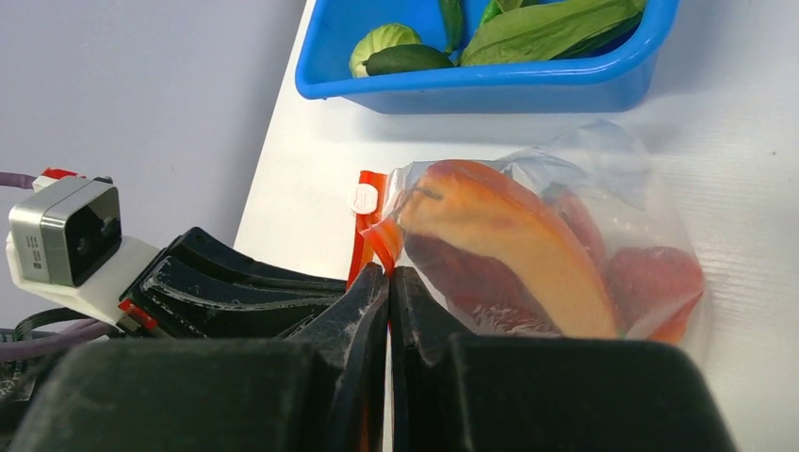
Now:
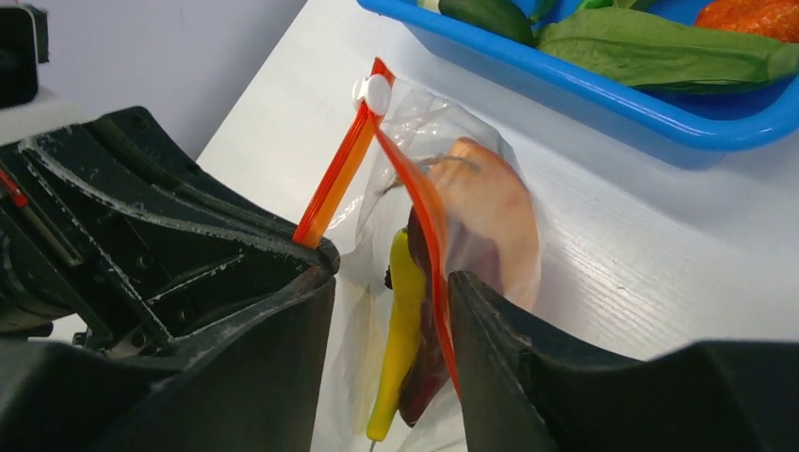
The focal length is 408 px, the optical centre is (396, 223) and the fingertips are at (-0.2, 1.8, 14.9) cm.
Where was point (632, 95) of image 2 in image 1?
[539, 66]
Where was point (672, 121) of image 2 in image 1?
[572, 71]
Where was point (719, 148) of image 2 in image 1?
[621, 72]
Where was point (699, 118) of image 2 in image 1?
[596, 57]
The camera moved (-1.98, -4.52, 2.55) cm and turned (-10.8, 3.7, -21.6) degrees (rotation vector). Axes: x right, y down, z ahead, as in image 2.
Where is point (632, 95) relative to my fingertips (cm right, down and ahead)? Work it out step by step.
Same point in image 1: (539, 66)
Lens distortion: small
Without the rotation = (539, 66) rotated by (10.8, -3.7, 21.6) degrees = (585, 42)
Parallax in y = 42 − 95 = -53 px
Pixels from centre = 42 − 223 = -181 px
Depth = (focal length × move down − pixels from centre × move ahead) / parallax = (408 × (-4.52) − (-181) × 2.55) / (-53) = (-1844.16 − (-461.55)) / (-53) = -1382.61 / (-53) = 26.1 cm
Right of the camera ≈ 15.3 cm
Down from the camera ≈ -8.3 cm
From the fingertips = (right, down, depth) − fingertips = (15.3, -8.3, 26.1) − (-0.2, 1.8, 14.9) = (15.5, -10.1, 11.2) cm
Between the fingers? no
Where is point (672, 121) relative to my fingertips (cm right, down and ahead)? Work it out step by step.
Same point in image 1: (572, 71)
Lens distortion: small
Without the rotation = (572, 71) rotated by (10.8, -3.7, 21.6) degrees = (613, 61)
Parallax in y = 61 − 121 = -60 px
Pixels from centre = 61 − 223 = -162 px
Depth = (focal length × move down − pixels from centre × move ahead) / parallax = (408 × (-4.52) − (-162) × 2.55) / (-60) = (-1844.16 − (-413.1)) / (-60) = -1431.06 / (-60) = 23.9 cm
Right of the camera ≈ 16.4 cm
Down from the camera ≈ -6.0 cm
From the fingertips = (right, down, depth) − fingertips = (16.4, -6.0, 23.9) − (-0.2, 1.8, 14.9) = (16.6, -7.8, 9.0) cm
Between the fingers? no
